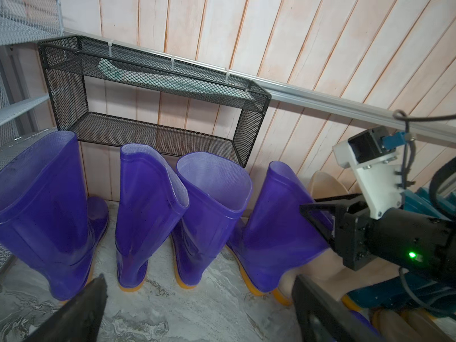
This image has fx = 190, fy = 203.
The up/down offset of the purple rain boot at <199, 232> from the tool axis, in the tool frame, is 5.2 inches down.
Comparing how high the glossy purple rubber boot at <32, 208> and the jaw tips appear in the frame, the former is higher.
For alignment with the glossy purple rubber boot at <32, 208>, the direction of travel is left.
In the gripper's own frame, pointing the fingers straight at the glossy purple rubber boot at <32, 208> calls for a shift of 7.3 inches to the left and 1.5 inches down.
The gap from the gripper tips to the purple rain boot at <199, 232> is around 8.7 inches.
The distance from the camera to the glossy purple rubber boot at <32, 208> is 8.4 inches.
